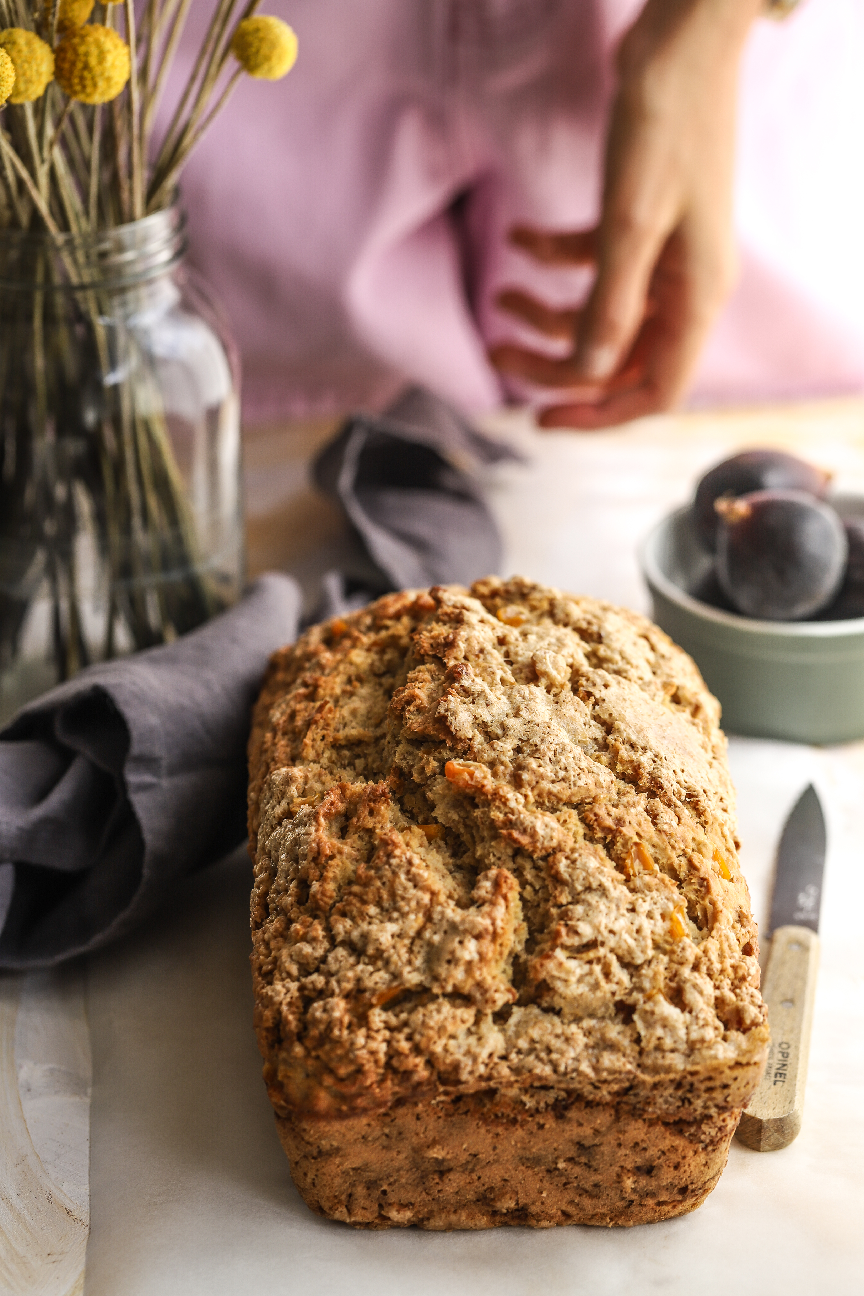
What gripper opening do I need for the knife? Give it in centimetres. Answer: About 1.4 centimeters, judging by the image.
Find the distance between the sweet corn cider bread and the camera. Give it in centimetres. Answer: I'd estimate 48.0 centimeters.
how wide would u say the sweet corn cider bread is
Give it in centimetres. Answer: I'd say 13.1 centimeters.
What is the true 3D distance from the knife near (x=790, y=979) to the dark purple fig near (x=750, y=481)? Give it in centimetres. Answer: Best guess: 18.6 centimeters.
Depth-wise, the knife or the dark purple fig near (x=750, y=481): which comes first? Answer: That's the knife.
